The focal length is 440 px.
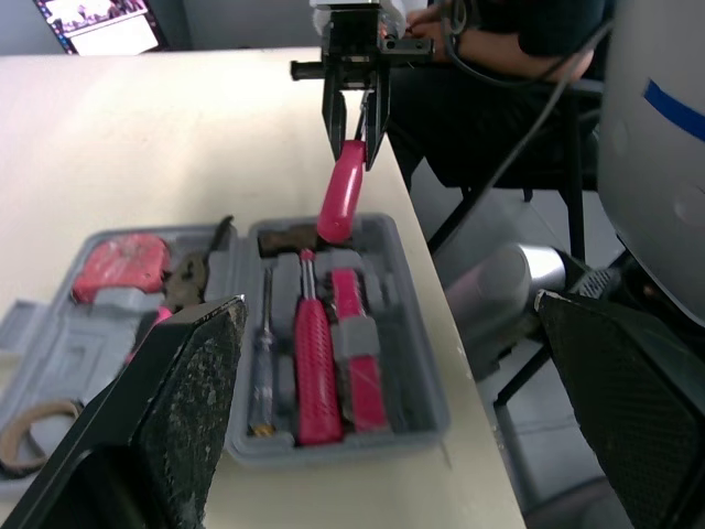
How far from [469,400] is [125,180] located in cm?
37.6

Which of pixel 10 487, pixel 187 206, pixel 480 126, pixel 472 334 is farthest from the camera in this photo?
pixel 480 126

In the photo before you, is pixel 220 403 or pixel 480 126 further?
pixel 480 126

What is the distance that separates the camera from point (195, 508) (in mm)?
70

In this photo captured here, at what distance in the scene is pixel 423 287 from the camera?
31.8cm

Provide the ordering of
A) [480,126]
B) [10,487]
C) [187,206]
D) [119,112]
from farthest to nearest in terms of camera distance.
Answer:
[480,126] > [119,112] > [187,206] > [10,487]

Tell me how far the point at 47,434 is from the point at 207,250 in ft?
0.49

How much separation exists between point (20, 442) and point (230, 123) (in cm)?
38.3

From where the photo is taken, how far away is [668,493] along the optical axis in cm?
6.3

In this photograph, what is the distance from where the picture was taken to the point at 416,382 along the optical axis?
0.25 meters

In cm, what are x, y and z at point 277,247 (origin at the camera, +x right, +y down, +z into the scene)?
(-6.1, -1.5, 33.0)

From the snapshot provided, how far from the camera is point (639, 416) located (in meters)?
0.07

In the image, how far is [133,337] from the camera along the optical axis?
26.6 centimetres

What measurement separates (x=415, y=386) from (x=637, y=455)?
0.18 metres

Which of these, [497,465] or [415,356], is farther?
[415,356]

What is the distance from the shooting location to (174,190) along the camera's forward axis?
1.330 feet

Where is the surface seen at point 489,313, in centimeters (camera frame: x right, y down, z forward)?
(13.0, 4.5, 42.5)

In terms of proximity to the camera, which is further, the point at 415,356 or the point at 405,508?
the point at 415,356

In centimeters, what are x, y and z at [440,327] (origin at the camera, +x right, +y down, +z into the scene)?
(5.5, 4.0, 29.0)

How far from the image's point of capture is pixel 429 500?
213mm

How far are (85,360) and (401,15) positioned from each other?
1.021ft

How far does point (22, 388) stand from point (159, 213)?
18.2 centimetres

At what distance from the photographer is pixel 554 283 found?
0.41 meters
